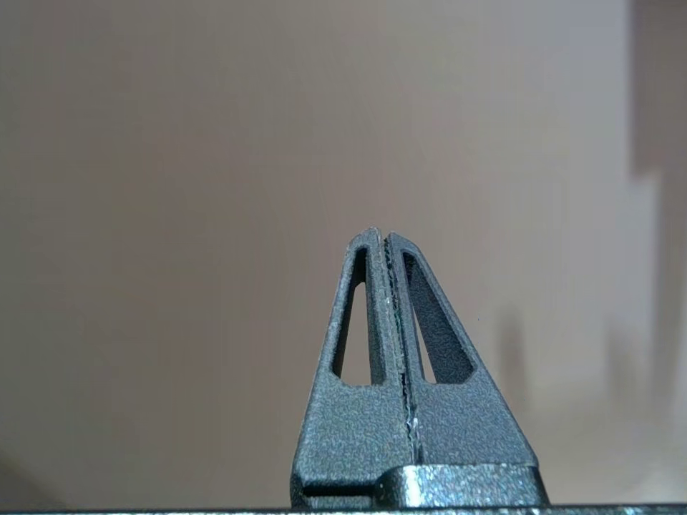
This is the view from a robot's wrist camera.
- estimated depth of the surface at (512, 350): 527 mm
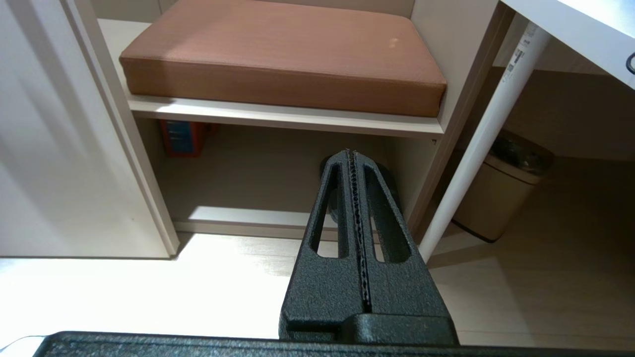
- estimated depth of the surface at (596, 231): 1071 mm
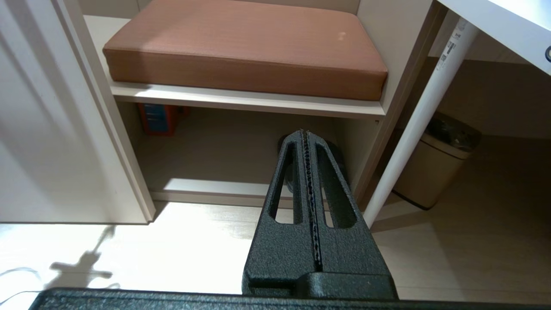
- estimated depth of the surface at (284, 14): 861 mm
